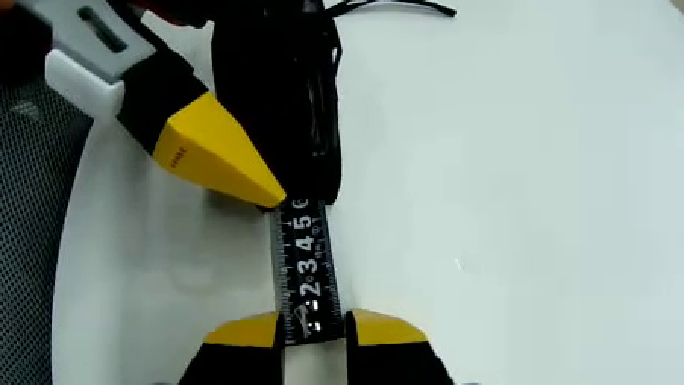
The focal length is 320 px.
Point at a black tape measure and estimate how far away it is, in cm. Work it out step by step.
Position in the image: (304, 272)
Edge pixels: (273, 275), (332, 266)
Span in pixels = √((332 - 273)² + (275 - 266)²) = 60 px
Actual span ≈ 2.4 cm
Depth = focal length · actual span / span in pixels = 320 · 2.4 / 60 = 12.8 cm
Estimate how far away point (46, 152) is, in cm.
17.2
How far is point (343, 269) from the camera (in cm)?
14.0
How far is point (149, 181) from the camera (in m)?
0.171
